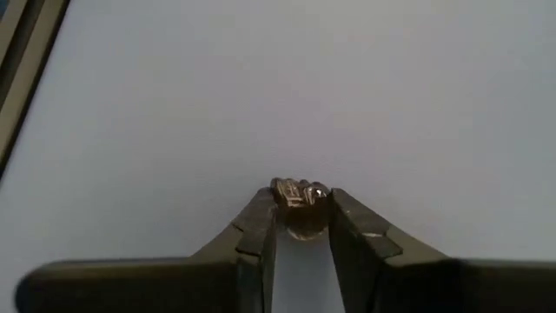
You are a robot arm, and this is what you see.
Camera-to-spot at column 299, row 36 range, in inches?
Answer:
4.5
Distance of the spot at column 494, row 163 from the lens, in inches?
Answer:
4.5
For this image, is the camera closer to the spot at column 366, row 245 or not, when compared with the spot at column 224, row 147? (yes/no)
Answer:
Yes.
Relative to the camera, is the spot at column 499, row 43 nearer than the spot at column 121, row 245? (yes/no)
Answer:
No.
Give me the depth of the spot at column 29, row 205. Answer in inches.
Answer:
3.8
